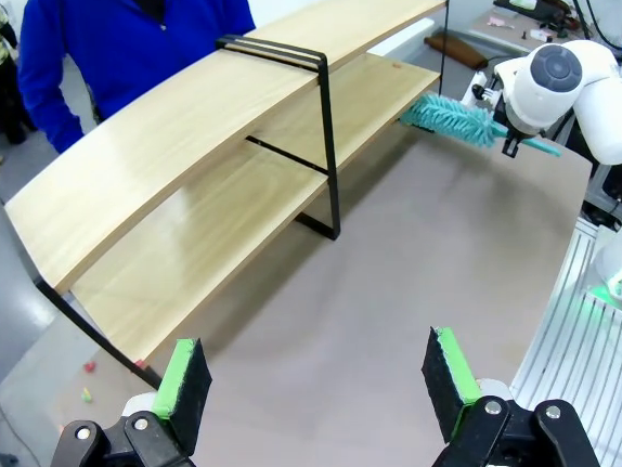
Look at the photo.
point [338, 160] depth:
63.7 cm
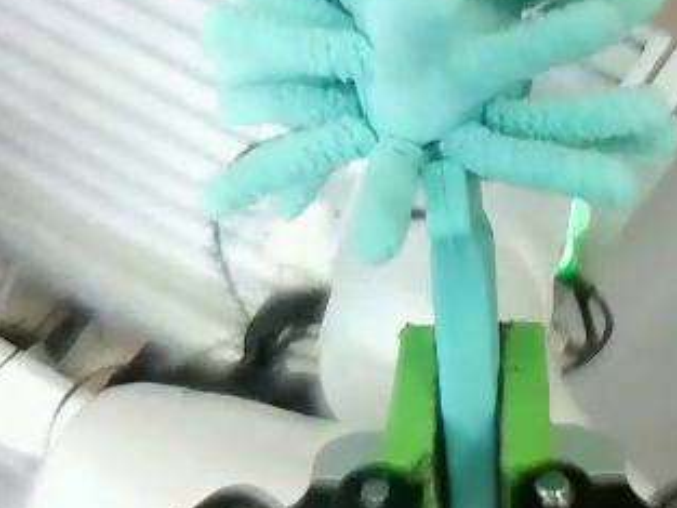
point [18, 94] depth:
62.5 cm
